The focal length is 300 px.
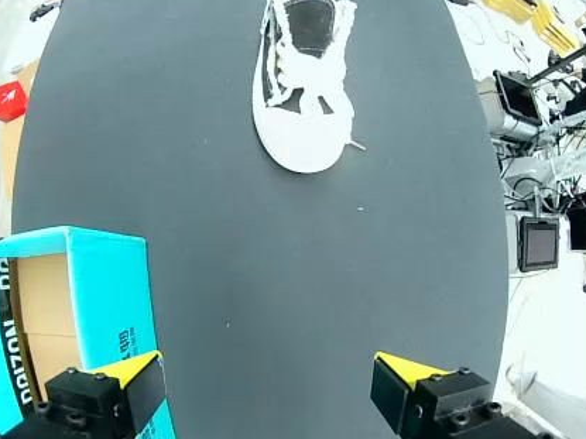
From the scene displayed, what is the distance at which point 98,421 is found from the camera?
0.05 m

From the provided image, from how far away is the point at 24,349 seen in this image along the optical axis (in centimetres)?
25.1

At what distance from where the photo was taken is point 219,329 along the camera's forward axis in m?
0.30

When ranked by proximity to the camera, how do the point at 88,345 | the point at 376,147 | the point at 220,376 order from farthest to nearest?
the point at 376,147 > the point at 220,376 > the point at 88,345

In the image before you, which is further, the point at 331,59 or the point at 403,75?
the point at 403,75

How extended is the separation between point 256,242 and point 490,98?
1.17 metres

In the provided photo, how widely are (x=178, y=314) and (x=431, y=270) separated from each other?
296mm

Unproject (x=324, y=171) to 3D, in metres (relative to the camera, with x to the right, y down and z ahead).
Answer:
(0.034, -0.053, 0.326)

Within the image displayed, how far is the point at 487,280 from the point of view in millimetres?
338

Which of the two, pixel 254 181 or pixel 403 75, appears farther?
pixel 403 75

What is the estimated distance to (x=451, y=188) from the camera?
0.34 metres

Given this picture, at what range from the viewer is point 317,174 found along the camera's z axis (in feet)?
1.06

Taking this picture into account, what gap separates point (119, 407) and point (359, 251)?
0.938ft

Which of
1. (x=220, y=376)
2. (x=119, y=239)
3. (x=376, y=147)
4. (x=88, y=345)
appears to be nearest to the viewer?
(x=88, y=345)

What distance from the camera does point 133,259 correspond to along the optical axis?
25.9 cm

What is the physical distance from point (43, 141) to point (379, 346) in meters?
0.51

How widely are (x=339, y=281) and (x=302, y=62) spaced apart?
0.23 m

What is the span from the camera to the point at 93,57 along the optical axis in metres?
0.31

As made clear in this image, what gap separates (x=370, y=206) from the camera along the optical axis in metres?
0.33

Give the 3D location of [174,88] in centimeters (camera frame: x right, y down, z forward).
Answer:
(-13.9, -16.4, 31.9)

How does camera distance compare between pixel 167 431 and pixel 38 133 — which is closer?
pixel 167 431

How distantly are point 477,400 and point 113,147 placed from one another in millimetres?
387

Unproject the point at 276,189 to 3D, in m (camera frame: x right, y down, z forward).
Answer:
(-0.018, -0.032, 0.318)
